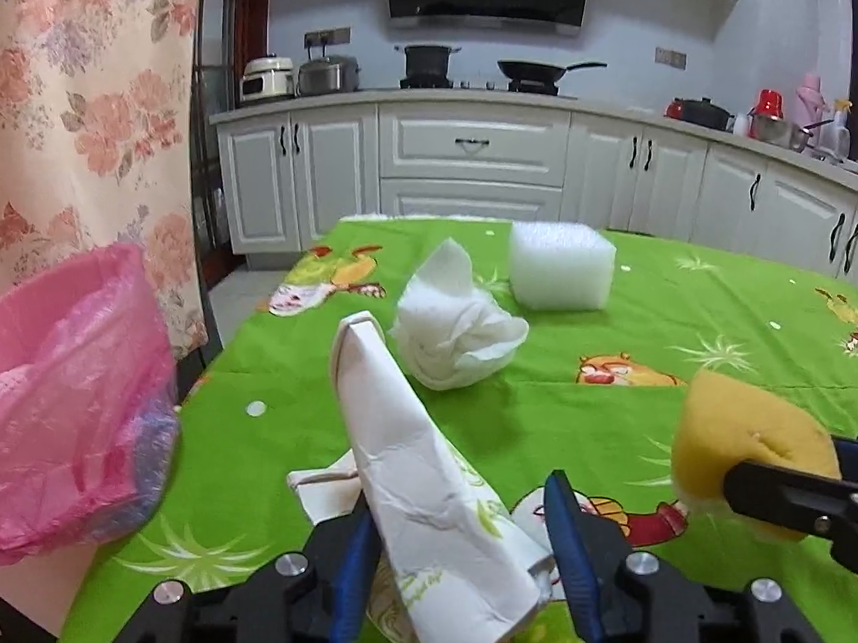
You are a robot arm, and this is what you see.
Check whether the width of the white foam block is under 6 cm.
No.
Identify the one closer to the camera: the crumpled white tissue or the tissue pack.
the tissue pack
Give the 3D distance separating the tissue pack seen at (x=431, y=518) and the crumpled white tissue seen at (x=459, y=337).
Looks like 12 cm.
